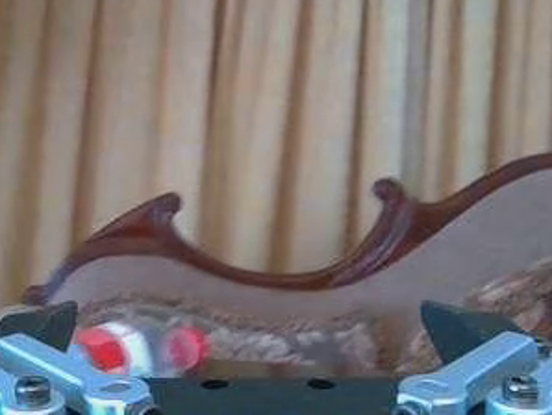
**Would you say the surface at (x=528, y=254) sits under 4 m away from the camera?**
yes

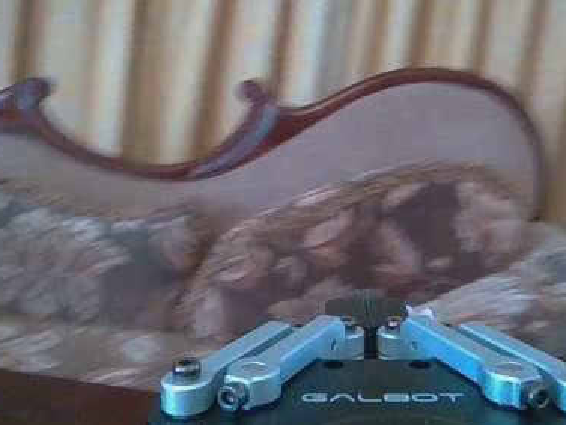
**Would you say the surface at (x=113, y=134) sits under 0.8 m away from the camera?**
no

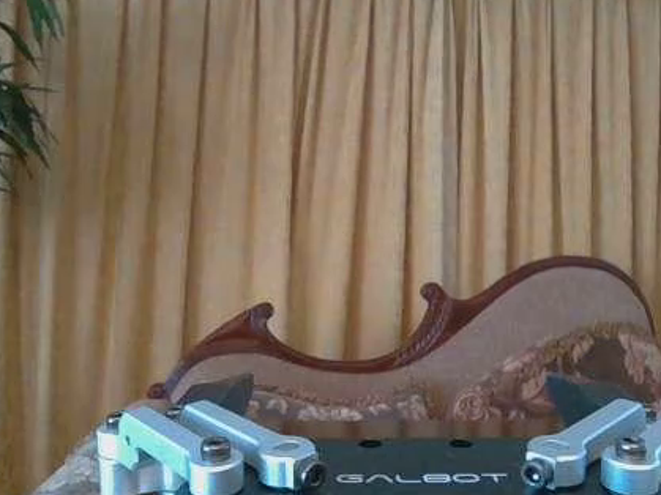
**Would you say the surface at (x=40, y=66) sits under 3.8 m away from the camera?**
yes

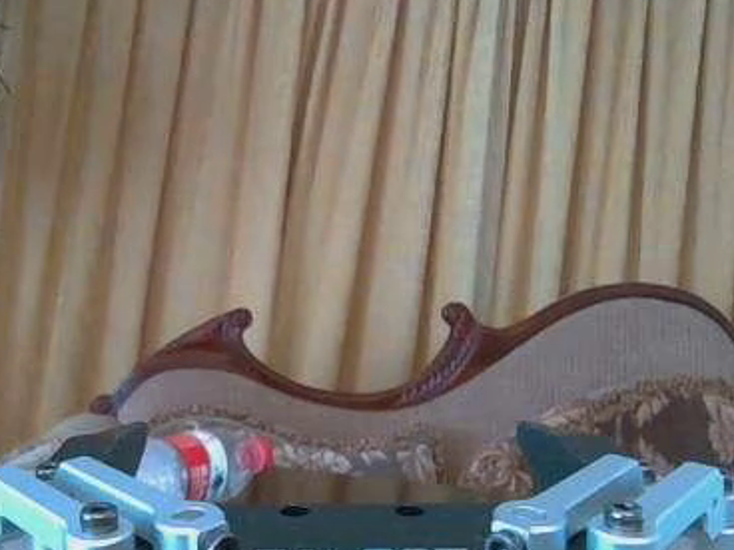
**Would you say the surface at (x=150, y=132) sits under 2 m away from the camera?**
no

